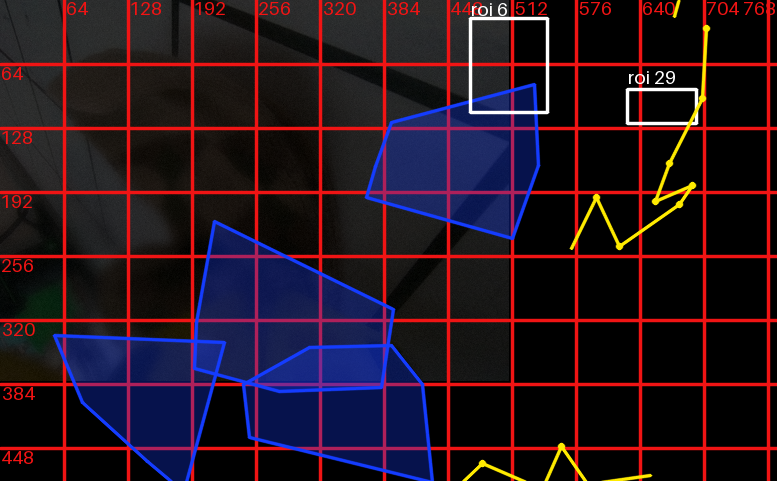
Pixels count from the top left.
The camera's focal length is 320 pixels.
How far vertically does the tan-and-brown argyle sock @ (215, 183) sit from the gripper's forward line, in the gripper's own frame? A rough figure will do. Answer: I'd say 3 centimeters up.
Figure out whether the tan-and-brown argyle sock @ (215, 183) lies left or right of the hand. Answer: I'd say left.
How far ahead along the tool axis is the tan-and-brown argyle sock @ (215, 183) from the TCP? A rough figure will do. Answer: About 2 centimeters, forward only.
